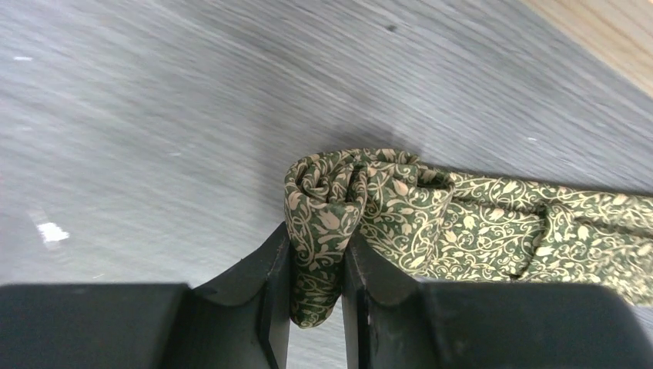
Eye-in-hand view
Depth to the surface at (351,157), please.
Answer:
~14.2 centimeters
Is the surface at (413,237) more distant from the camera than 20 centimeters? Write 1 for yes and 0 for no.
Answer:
0
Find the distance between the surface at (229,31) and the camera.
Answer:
~13.3 centimeters
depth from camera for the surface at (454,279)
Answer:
~17.5 centimeters
